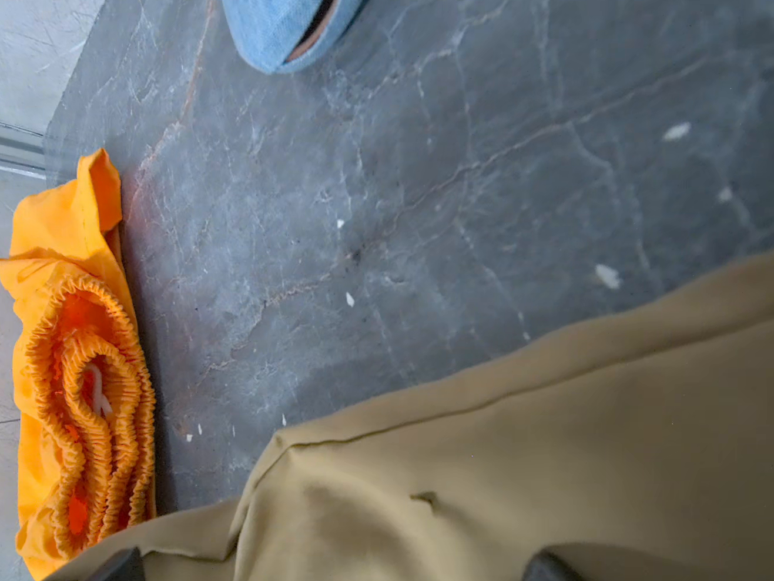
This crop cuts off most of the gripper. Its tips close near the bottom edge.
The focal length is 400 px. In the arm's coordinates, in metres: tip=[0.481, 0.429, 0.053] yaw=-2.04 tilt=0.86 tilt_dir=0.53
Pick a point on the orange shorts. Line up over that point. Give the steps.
Orange shorts: pixel (84, 383)
Spot straight below the gripper: (416, 517)
Gap right in the picture ≈ -0.200 m
Gap up in the picture ≈ 0.024 m
Picture right, in the arm's axes = (cos(yaw), sin(yaw)) = (cos(-2.04), sin(-2.04)) = (-0.452, -0.892)
Picture up, in the arm's axes = (-sin(yaw), cos(yaw)) = (0.892, -0.452)
Move = gap right · picture right + gap up · picture up = -0.200 · (-0.452, -0.892) + 0.024 · (0.892, -0.452) = (0.112, 0.168) m
Goal = tip + move = (0.481, 0.429) + (0.112, 0.168) = (0.593, 0.597) m
Distance to move = √(0.112² + 0.168²) = 0.202 m
Lined up already (within 0.02 m)? 0.202 ≥ 0.02, so no
